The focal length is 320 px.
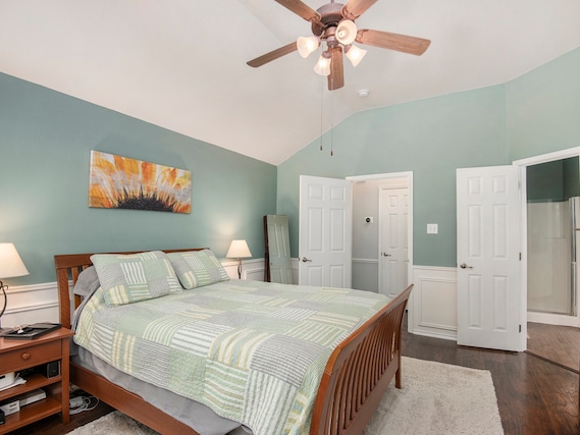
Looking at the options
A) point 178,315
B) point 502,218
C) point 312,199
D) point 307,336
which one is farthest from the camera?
point 312,199

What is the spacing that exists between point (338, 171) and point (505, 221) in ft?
7.15

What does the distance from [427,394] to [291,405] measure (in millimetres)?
1636

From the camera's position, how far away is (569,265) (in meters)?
4.11

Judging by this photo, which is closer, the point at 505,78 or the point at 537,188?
the point at 505,78

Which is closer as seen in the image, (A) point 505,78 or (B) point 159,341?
(B) point 159,341

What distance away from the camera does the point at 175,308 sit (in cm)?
220

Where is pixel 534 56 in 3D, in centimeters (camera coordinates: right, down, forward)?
(242, -159, 308)

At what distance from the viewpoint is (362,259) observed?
5.52 m

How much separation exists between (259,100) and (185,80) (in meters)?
0.92

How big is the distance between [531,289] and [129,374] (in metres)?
4.95

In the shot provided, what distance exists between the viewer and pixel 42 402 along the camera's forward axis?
2.08m

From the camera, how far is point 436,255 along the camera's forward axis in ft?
12.8

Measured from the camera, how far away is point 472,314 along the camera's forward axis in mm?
3528

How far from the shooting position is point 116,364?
1909mm

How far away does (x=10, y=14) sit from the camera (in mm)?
1991

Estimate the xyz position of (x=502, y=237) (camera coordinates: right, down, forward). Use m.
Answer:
(2.33, 0.22, 3.42)

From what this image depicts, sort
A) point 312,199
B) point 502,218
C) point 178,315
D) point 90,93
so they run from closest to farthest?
point 178,315 < point 90,93 < point 502,218 < point 312,199

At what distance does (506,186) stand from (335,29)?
2.69 m

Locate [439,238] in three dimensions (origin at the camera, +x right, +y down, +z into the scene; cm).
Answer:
(187, 27, 389)

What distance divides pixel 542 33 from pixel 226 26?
2763mm

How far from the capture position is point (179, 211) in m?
3.53

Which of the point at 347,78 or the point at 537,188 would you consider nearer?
the point at 347,78
